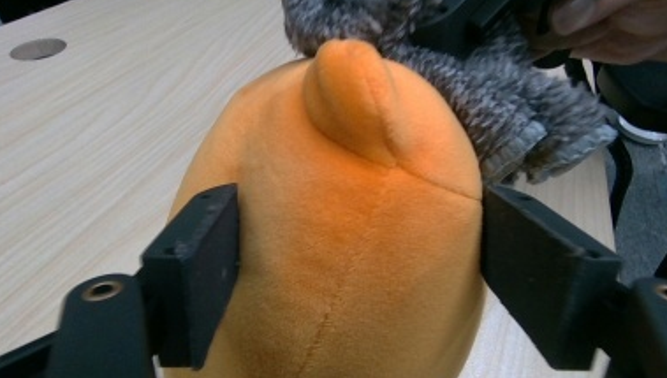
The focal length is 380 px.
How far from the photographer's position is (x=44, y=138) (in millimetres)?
278

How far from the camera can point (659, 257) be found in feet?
3.433

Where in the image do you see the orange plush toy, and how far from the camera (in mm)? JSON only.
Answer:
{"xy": [340, 238], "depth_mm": 82}

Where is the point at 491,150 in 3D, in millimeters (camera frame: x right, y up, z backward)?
(47, 12, -114)

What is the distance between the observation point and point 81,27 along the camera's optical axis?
413 millimetres

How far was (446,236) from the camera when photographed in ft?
0.275

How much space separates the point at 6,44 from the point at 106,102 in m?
0.176

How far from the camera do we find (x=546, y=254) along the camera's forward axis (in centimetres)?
7.3

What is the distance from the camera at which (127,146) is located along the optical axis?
0.898 feet

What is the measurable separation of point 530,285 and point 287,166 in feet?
0.185

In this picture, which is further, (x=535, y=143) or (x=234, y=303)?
(x=535, y=143)

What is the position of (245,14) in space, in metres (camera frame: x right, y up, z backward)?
(-0.104, 0.206, -0.447)

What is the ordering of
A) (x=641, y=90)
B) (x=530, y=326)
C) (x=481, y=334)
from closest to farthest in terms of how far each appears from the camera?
(x=530, y=326) → (x=481, y=334) → (x=641, y=90)

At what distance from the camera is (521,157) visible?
0.374 feet

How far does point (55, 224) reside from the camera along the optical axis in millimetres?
223

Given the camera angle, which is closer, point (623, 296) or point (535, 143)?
point (623, 296)

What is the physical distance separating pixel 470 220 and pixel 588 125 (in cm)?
5.5

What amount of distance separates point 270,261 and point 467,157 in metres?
0.051
